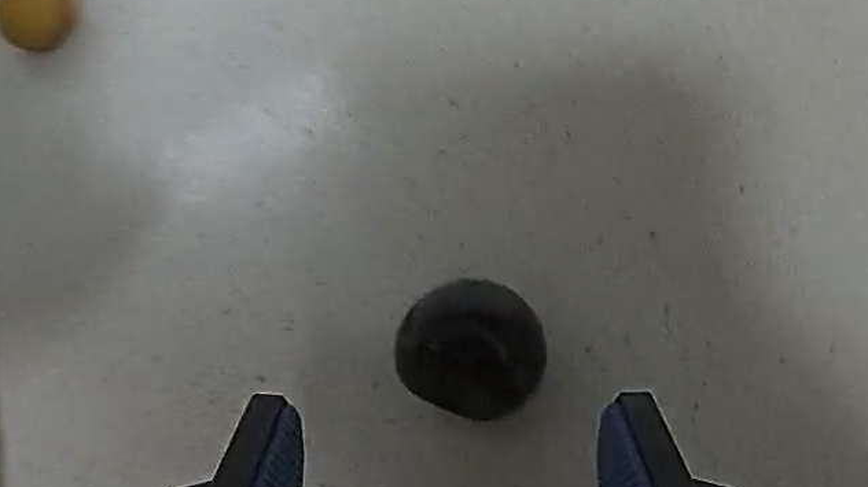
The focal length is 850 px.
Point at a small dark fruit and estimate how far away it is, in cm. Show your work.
Position in the image: (473, 350)
Edge pixels: (400, 324), (545, 372)
Size in pixels = sqrt((545 - 400)^2 + (372 - 324)^2) = 153 px
Actual size ≈ 2.8 cm
Depth = focal length * actual size / size in pixels = 850 * 2.8 / 153 = 15.6 cm
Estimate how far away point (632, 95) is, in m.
0.197
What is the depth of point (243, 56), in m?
0.233
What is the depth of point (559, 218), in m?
0.184
